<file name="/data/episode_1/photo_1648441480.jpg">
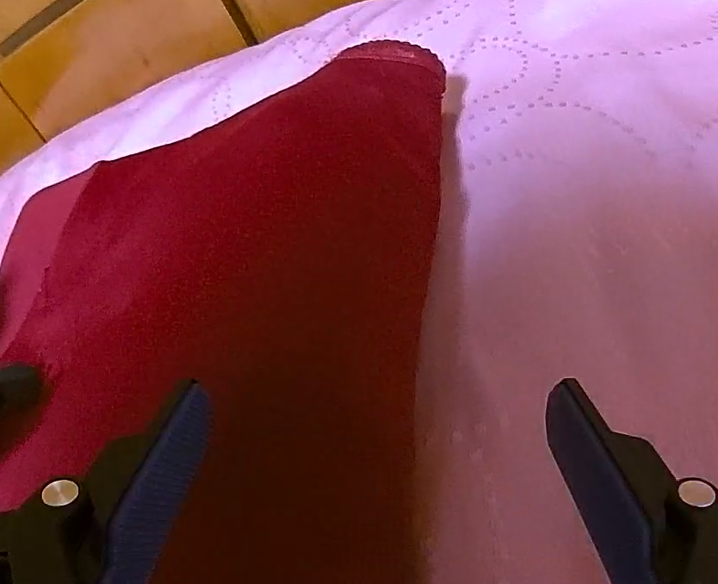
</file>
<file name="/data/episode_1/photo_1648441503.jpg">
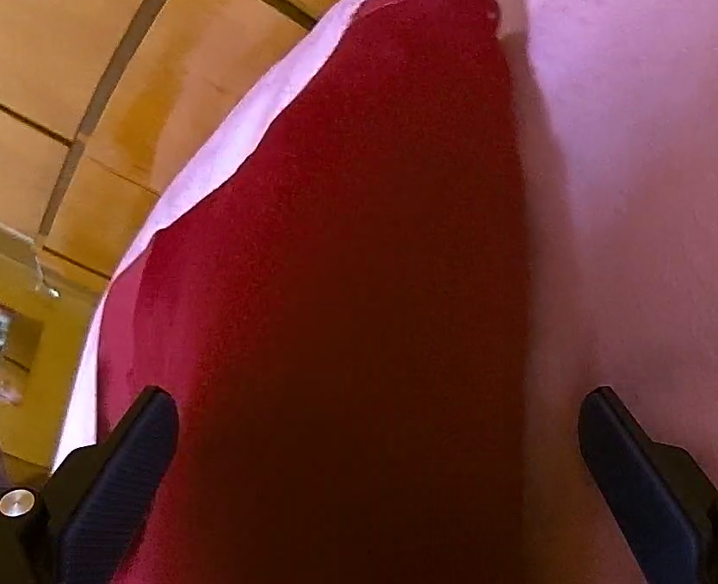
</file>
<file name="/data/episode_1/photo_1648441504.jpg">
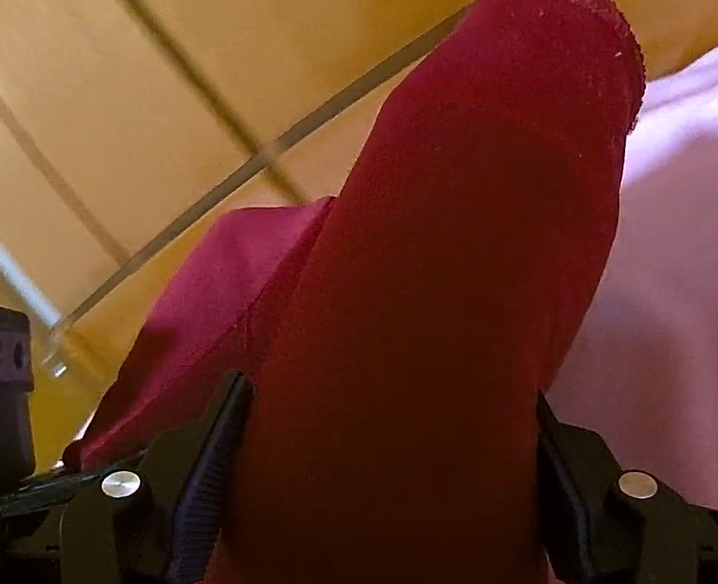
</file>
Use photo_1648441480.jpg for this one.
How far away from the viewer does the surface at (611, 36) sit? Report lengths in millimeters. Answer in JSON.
{"result_mm": 251}
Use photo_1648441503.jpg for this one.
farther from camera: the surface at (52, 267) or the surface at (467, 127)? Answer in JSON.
{"result": "surface at (52, 267)"}
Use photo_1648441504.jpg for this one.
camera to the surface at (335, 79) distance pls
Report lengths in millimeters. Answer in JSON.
{"result_mm": 550}
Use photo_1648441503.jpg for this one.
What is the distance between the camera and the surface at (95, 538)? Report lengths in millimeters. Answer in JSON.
{"result_mm": 81}
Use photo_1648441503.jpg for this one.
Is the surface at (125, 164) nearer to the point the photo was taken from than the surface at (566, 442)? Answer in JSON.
{"result": false}
